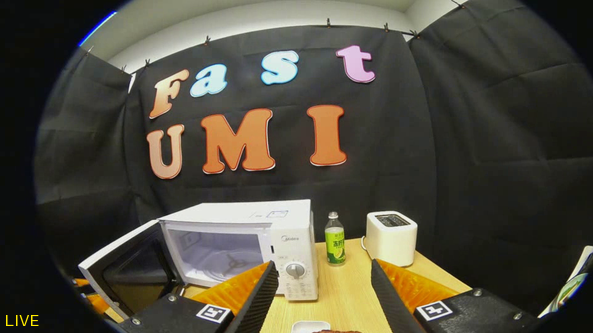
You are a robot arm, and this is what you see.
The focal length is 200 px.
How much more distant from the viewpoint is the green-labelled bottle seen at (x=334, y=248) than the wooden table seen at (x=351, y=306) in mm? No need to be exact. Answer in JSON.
{"value_mm": 226}

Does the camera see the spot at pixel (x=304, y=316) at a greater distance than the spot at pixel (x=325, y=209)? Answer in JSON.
{"value": false}

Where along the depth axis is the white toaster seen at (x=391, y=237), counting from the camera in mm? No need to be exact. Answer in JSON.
{"value_mm": 457}

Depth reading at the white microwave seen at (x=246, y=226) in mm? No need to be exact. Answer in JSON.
{"value_mm": 408}

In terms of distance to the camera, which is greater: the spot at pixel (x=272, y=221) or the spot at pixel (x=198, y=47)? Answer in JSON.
{"value": "spot at pixel (x=198, y=47)"}

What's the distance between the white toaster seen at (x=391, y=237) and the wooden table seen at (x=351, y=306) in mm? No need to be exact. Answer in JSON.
{"value_mm": 239}

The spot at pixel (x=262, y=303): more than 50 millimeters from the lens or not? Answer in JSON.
{"value": true}

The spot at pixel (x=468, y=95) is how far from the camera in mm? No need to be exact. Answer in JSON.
{"value_mm": 580}

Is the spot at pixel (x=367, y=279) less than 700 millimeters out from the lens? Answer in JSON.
{"value": true}

